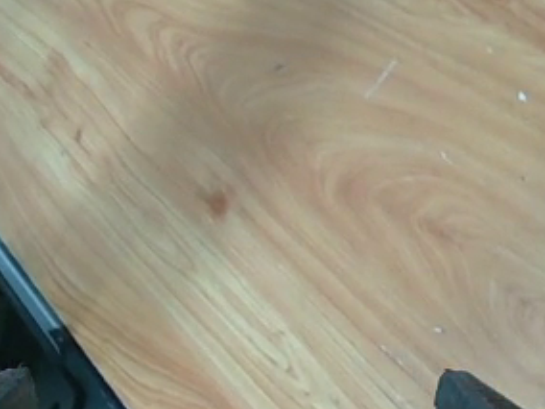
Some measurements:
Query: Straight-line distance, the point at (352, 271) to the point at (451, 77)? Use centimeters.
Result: roughly 9.6 cm
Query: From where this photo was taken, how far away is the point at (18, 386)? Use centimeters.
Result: roughly 13.6 cm
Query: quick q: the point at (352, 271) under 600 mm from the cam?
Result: yes
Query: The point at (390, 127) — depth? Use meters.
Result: roughly 0.382 m
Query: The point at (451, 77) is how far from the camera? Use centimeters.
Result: roughly 37.1 cm
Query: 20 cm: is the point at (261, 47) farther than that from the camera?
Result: yes
